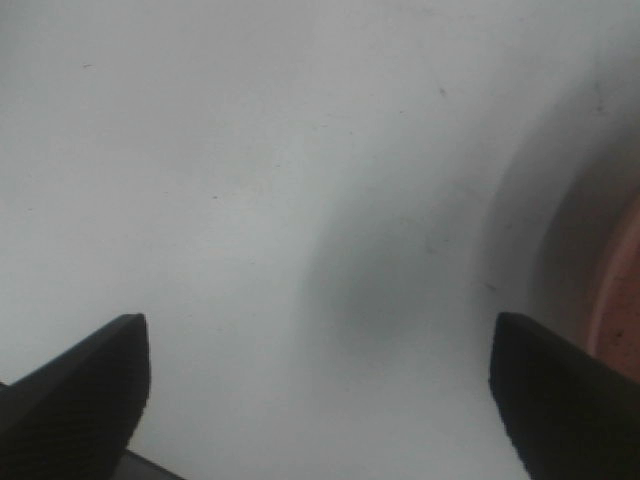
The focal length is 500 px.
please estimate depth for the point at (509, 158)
0.200 meters
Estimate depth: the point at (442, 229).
0.206 meters
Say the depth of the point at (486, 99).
0.199 meters
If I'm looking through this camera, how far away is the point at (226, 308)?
0.223 meters
